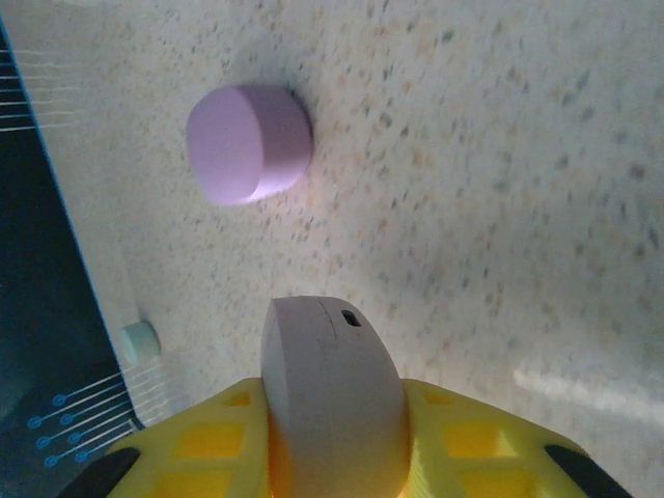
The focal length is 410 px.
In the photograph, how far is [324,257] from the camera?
0.16m

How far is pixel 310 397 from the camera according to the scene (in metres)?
0.08

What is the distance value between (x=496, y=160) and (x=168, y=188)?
0.22m

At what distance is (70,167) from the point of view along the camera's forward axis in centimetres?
48.6

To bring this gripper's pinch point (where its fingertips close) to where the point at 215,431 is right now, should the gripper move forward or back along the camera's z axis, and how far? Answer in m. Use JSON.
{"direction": "back", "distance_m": 0.023}

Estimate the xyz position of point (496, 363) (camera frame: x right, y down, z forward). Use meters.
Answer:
(0.047, 0.032, 0.116)

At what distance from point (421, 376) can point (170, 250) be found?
22.1cm

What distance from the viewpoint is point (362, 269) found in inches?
5.78

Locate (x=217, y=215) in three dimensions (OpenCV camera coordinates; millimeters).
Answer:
(-64, -21, 222)

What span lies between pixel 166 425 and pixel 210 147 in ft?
0.36

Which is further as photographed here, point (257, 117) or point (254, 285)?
point (254, 285)

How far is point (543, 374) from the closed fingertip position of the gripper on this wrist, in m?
0.06

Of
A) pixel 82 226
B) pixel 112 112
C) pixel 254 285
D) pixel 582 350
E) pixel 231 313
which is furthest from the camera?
pixel 82 226

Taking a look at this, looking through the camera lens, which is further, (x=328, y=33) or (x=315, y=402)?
(x=328, y=33)

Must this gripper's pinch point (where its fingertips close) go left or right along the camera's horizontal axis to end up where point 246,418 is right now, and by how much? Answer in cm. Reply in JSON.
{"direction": "left", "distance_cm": 1.7}

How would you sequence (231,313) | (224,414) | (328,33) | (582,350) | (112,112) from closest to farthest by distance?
(224,414) < (582,350) < (328,33) < (231,313) < (112,112)

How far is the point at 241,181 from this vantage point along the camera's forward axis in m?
0.14

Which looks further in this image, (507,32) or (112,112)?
(112,112)

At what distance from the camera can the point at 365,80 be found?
0.398 feet

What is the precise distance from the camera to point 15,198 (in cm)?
61.6

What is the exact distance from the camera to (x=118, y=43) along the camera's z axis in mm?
257

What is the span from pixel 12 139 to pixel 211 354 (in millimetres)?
565

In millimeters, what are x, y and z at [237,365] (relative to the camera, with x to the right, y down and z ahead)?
(-63, 74, 265)

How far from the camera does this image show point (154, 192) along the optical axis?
0.29 m

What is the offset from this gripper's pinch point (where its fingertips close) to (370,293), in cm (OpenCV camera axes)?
(1.2, -2.0, 5.5)

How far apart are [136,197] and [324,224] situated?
0.747 feet
